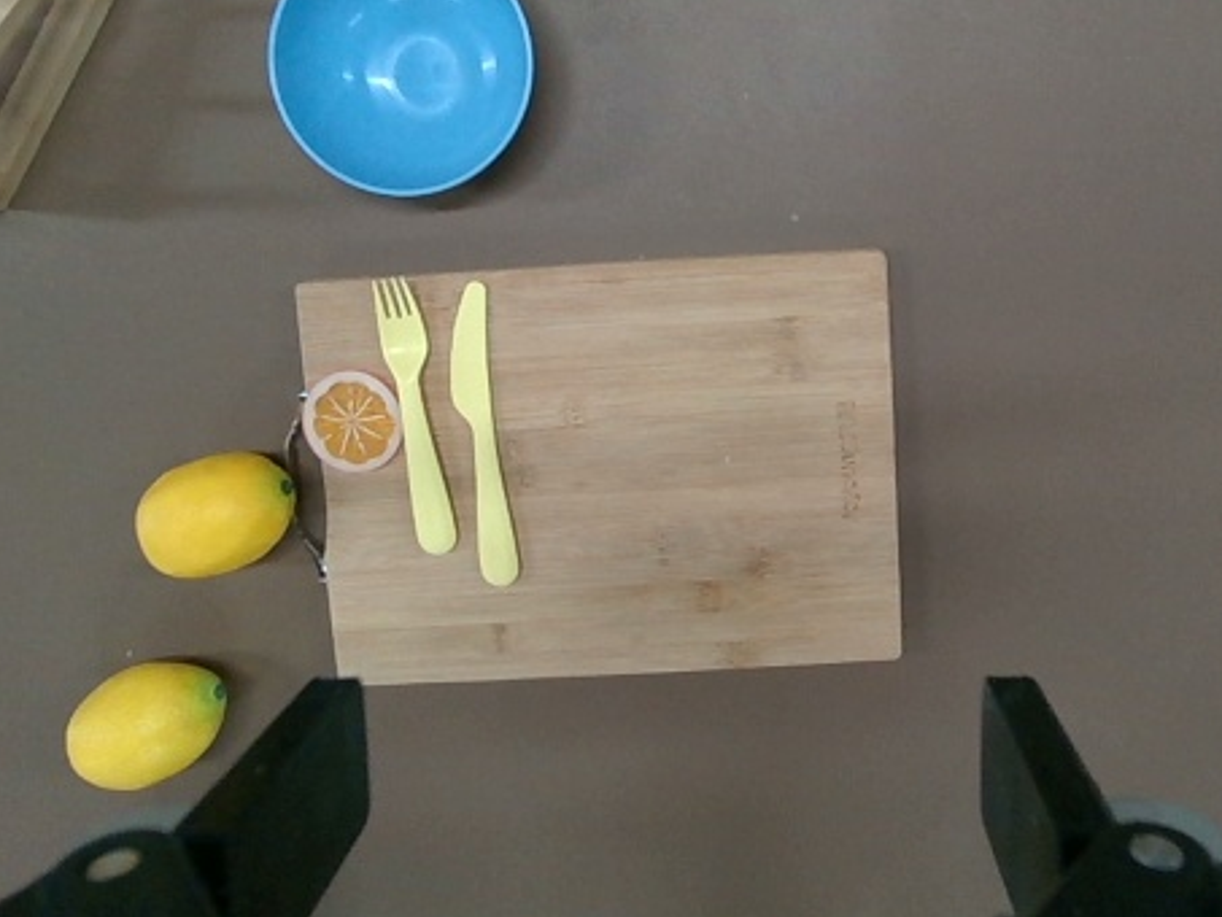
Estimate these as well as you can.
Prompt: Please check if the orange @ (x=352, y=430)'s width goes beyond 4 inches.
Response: No.

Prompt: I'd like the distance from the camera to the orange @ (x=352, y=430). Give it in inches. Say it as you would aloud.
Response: Twenty-three inches.

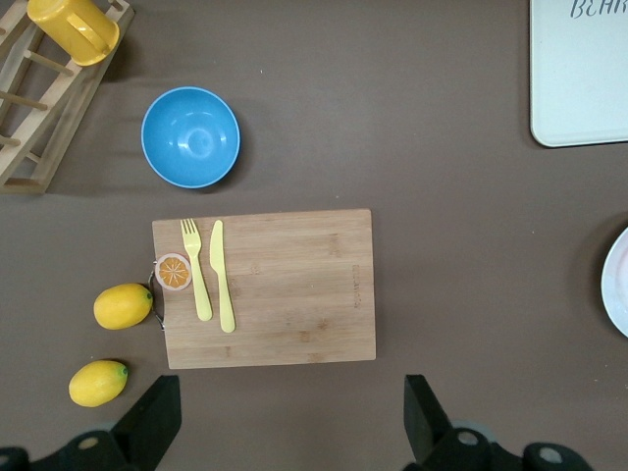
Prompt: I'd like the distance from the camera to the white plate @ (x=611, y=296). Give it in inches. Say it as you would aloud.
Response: Twenty-two inches.

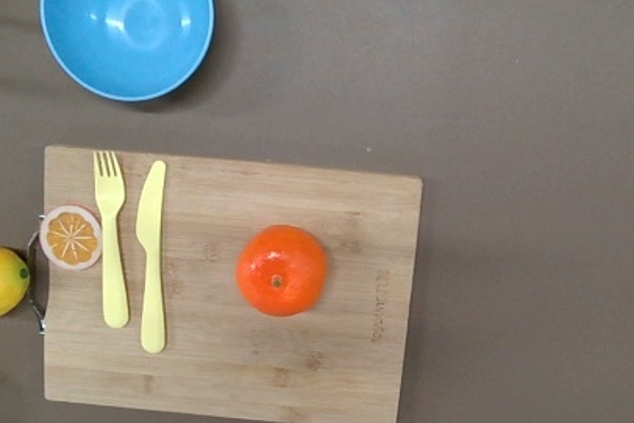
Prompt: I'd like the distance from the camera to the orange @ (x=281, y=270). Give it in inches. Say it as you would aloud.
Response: Nineteen inches.

